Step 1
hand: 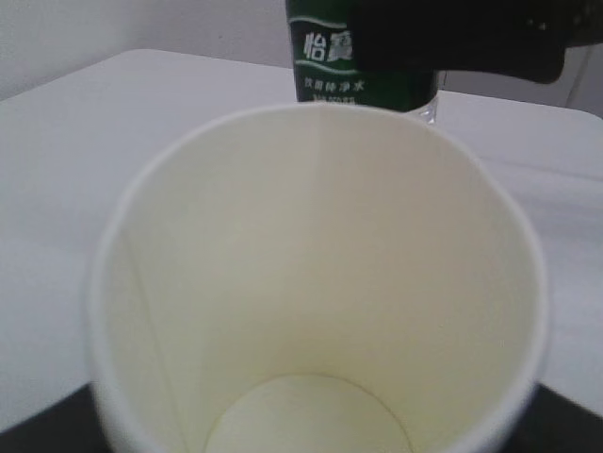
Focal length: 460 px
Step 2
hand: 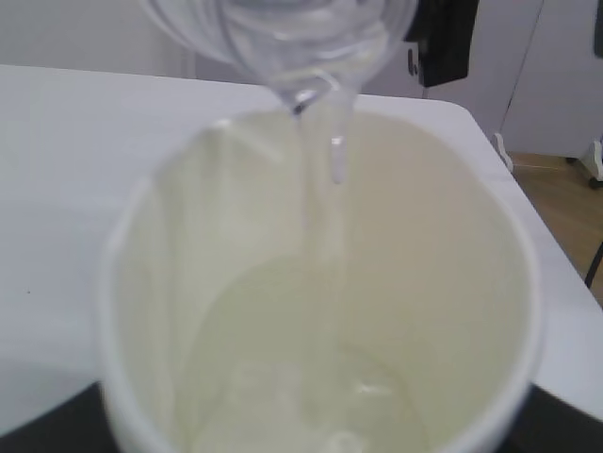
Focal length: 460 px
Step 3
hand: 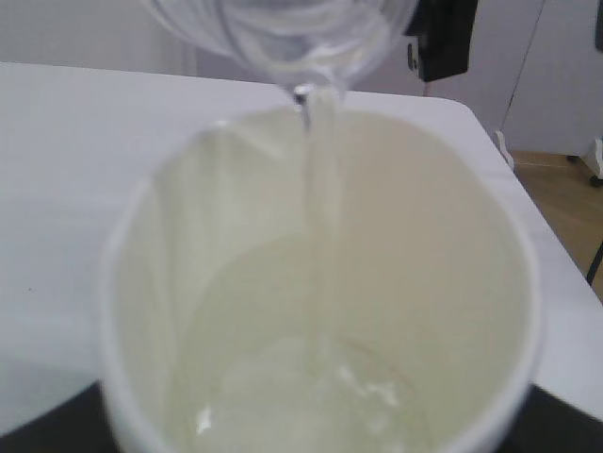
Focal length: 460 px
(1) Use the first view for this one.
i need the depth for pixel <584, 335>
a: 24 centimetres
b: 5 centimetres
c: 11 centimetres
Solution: a
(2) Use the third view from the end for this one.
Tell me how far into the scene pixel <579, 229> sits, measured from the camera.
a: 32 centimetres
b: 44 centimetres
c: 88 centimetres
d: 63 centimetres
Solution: a
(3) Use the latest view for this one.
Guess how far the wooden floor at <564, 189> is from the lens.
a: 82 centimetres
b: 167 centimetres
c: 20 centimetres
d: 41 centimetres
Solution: b
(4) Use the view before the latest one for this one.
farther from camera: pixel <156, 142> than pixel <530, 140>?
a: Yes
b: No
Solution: b
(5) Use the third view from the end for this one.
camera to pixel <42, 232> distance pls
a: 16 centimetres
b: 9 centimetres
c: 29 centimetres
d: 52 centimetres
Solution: c
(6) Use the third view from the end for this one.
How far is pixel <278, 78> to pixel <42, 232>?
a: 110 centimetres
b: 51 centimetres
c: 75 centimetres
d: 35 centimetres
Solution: d
